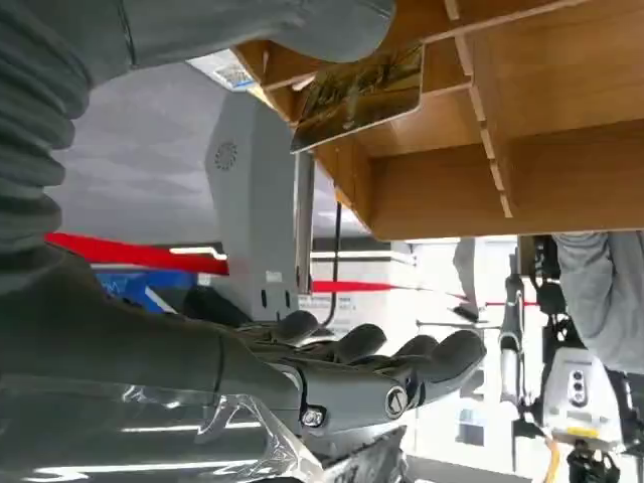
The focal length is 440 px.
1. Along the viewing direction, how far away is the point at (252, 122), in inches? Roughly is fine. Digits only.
49
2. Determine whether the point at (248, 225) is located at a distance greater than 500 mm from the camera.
yep
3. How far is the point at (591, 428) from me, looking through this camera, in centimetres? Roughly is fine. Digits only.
158
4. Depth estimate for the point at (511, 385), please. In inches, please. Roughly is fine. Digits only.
73
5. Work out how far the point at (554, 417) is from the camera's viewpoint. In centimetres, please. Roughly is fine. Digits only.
166
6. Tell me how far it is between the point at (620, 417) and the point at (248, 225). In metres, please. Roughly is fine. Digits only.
1.54
